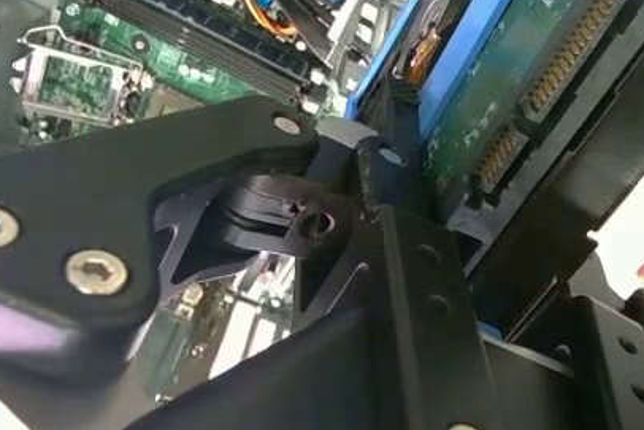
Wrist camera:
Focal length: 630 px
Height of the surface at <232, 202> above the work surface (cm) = 30.6
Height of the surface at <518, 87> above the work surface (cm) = 29.1
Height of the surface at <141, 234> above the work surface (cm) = 33.1
